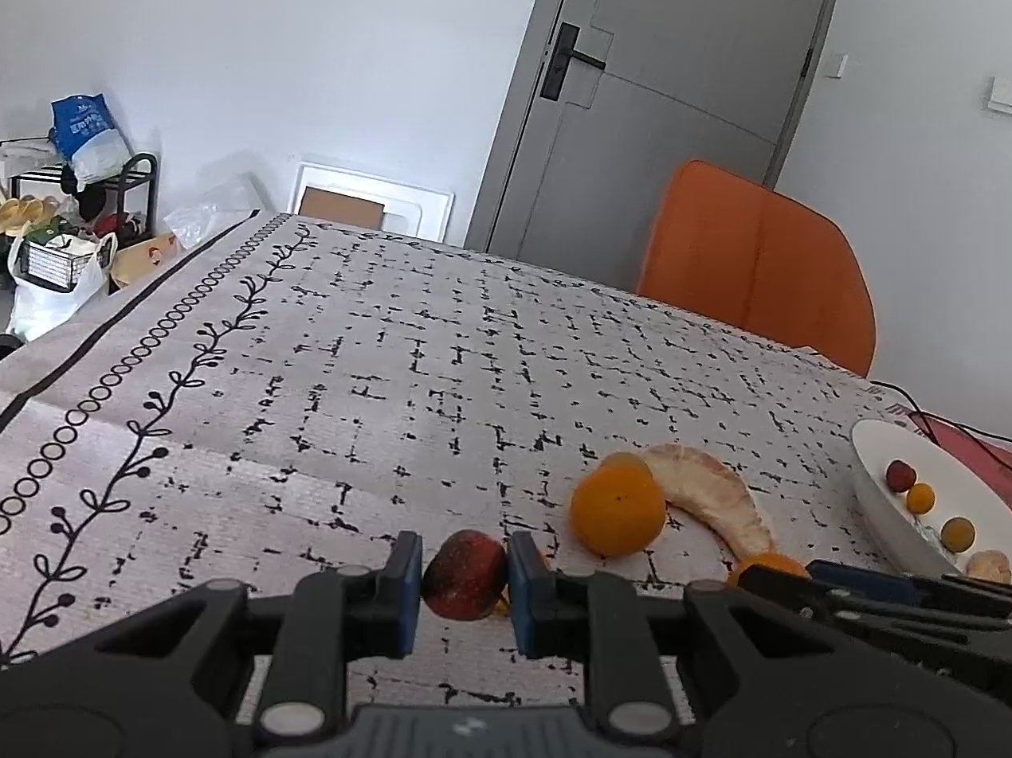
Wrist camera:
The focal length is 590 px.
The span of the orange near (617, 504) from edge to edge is 39 mm.
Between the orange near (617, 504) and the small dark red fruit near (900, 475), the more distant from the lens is the small dark red fruit.
